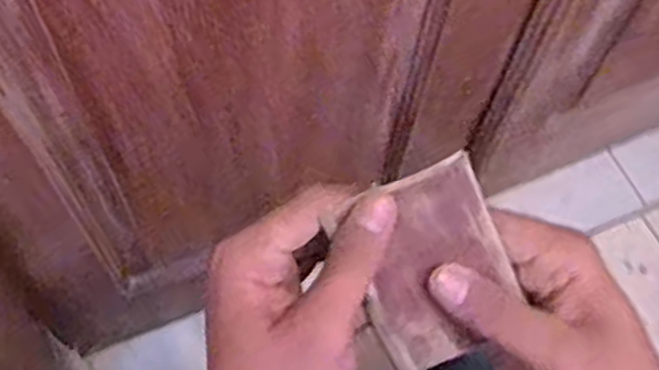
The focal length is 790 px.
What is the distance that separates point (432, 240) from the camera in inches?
14.90

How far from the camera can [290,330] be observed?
1.171 feet

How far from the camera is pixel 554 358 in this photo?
14.80 inches

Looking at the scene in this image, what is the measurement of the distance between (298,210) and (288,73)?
23.0cm

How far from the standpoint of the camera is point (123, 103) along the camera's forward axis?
53.5cm

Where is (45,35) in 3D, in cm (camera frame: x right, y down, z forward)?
(-16.3, -8.5, 43.0)

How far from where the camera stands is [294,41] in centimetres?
54.7

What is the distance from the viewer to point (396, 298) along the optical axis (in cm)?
39.4

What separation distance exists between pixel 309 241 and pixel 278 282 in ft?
0.076

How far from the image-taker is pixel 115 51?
475 mm

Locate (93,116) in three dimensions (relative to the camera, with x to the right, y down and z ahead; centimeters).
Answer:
(-16.3, -4.7, 52.9)

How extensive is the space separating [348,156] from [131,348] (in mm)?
438

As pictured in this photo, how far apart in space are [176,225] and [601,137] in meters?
0.682

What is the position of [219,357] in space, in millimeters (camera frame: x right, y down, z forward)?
(-52, 77, 368)

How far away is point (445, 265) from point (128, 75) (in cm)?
24.7

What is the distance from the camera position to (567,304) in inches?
15.46

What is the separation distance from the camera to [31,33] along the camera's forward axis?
425mm
